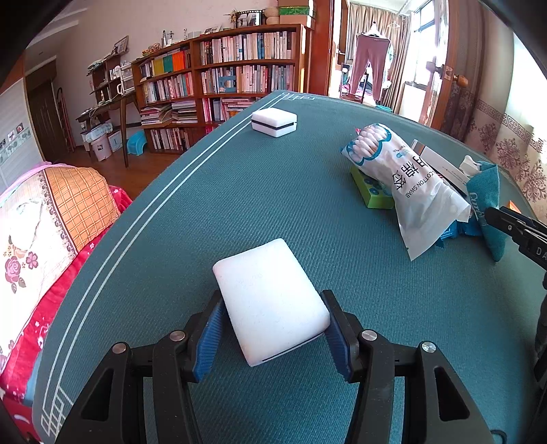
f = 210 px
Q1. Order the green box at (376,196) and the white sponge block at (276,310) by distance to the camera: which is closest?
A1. The white sponge block, it seems.

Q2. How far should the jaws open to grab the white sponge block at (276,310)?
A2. 43 mm

